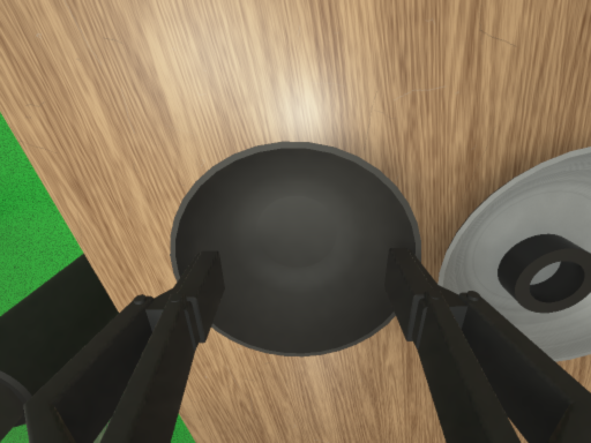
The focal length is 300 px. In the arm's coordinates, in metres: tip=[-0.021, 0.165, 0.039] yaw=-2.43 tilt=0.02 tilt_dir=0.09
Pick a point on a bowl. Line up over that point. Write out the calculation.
Bowl: pixel (297, 246)
Going straight down, the gripper lands at: (304, 234)
Error right in the picture ≈ -0.005 m
Error up in the picture ≈ -0.009 m
Picture right, in the arm's axes = (cos(yaw), sin(yaw)) = (cos(-2.43), sin(-2.43)) = (-0.757, -0.653)
Picture up, in the arm's axes = (-sin(yaw), cos(yaw)) = (0.653, -0.757)
Move = error right · picture right + error up · picture up = -0.005 · (-0.757, -0.653) + (-0.009) · (0.653, -0.757) = (-0.002, 0.010) m
Target = tip + move = (-0.021, 0.165) + (-0.002, 0.010) = (-0.023, 0.175) m
Length of the move = √((-0.002)² + 0.010²) = 0.010 m
Lined up before moving (within 0.02 m)? 0.010 < 0.02, so yes
